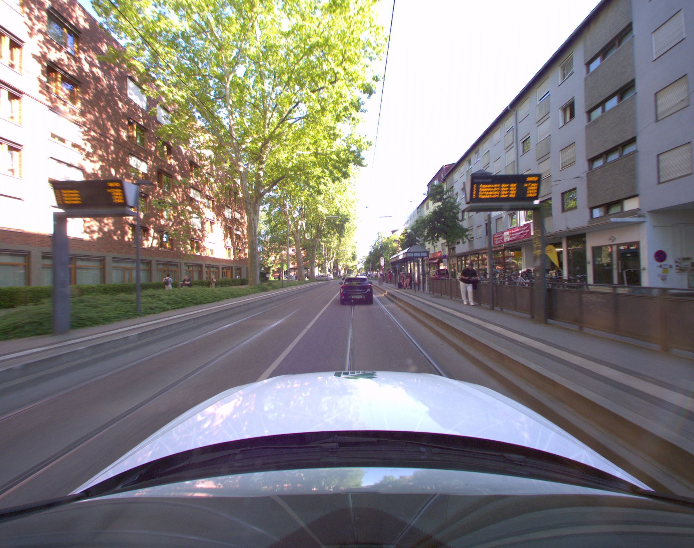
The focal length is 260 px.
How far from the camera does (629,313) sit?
4.37 m

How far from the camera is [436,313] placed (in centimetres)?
740

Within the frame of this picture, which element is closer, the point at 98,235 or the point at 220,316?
the point at 220,316

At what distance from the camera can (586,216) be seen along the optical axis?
15.3 metres

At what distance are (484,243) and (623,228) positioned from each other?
46.7ft

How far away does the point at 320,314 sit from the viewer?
9929mm

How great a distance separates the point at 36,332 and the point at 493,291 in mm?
12430

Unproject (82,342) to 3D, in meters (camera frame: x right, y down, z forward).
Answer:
(-5.37, 1.37, 5.17)

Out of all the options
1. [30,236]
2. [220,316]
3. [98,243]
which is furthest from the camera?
[98,243]

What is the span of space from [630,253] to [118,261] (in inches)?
1421

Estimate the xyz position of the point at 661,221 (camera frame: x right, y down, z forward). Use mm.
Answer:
(14460, -2327, 12130)

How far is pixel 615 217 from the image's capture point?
480 inches

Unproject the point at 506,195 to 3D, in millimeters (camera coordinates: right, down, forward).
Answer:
(3630, -1781, 6110)

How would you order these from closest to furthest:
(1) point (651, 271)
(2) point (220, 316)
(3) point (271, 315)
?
(2) point (220, 316) < (3) point (271, 315) < (1) point (651, 271)

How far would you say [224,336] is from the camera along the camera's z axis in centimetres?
676

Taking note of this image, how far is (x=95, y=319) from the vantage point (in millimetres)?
7266

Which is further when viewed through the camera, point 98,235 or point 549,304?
point 98,235

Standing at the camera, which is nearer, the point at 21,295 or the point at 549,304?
the point at 549,304

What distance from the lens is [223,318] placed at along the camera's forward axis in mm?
9212

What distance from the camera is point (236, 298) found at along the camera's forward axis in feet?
50.2

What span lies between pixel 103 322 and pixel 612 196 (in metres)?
22.3

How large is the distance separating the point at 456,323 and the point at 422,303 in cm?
417

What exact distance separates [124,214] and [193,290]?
7.42 meters
